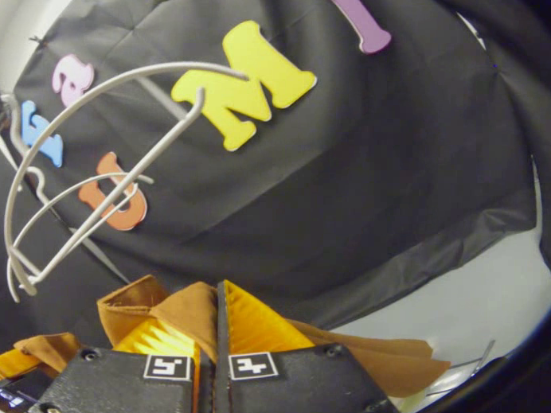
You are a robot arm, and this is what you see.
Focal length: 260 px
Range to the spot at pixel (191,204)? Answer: 816 mm
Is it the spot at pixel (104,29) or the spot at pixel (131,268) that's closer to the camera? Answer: the spot at pixel (104,29)
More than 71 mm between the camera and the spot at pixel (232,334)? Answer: yes
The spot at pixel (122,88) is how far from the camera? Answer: 618 mm
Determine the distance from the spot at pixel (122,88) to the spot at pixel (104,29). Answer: 289 mm
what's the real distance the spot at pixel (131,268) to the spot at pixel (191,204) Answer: 490 mm
